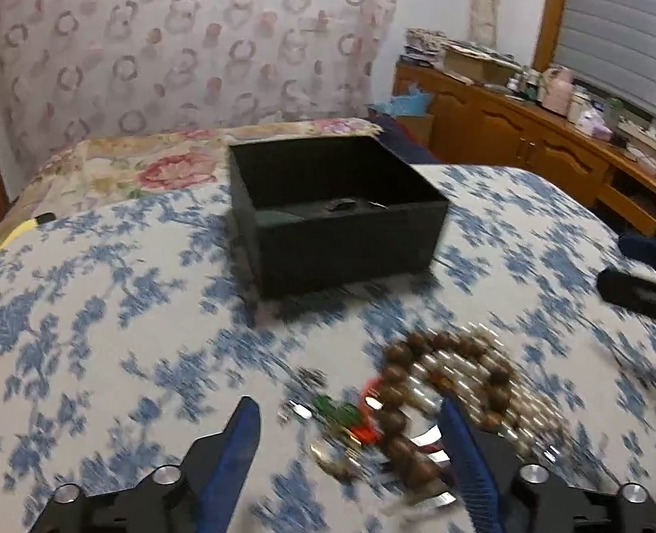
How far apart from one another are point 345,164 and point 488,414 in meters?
0.244

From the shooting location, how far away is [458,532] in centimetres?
12.1

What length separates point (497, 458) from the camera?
7.4 cm

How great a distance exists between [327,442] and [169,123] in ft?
6.957

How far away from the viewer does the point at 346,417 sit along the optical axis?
0.528 feet

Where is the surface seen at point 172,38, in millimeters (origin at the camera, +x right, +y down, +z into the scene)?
(-842, -1243, 1554)

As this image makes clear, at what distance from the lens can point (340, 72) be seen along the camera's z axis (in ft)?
6.586

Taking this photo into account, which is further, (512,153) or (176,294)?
(512,153)

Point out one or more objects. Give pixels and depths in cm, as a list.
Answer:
- blue-flowered bedspread (114, 322): 20.3 cm
- open black box (340, 215): 20.2 cm

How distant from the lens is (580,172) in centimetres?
113.8

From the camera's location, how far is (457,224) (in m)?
0.322

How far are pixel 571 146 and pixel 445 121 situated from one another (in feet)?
2.564

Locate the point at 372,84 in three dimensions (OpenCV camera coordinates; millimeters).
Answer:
(265, -1167, 2118)

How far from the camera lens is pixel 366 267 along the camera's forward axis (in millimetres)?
238

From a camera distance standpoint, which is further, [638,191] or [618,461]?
[638,191]

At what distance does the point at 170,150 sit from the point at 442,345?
4.146ft

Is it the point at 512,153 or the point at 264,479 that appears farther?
the point at 512,153

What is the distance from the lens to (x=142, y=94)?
167.1 cm
